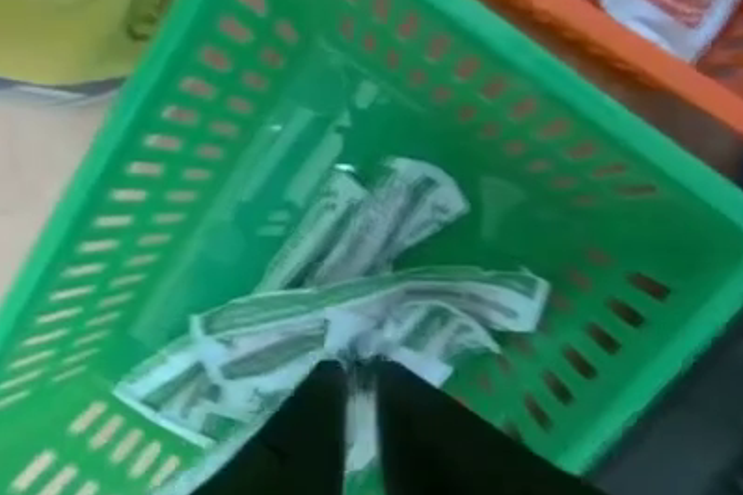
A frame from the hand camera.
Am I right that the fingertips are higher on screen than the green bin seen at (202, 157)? No.
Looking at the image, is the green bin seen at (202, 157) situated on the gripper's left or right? It's left for the green bin seen at (202, 157).
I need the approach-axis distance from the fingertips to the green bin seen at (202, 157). It's 0.055 m.
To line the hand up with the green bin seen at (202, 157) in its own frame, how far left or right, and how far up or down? Move 0.035 m left and 0.032 m up.
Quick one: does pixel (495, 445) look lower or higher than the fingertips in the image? Pixel (495, 445) is lower in the image.
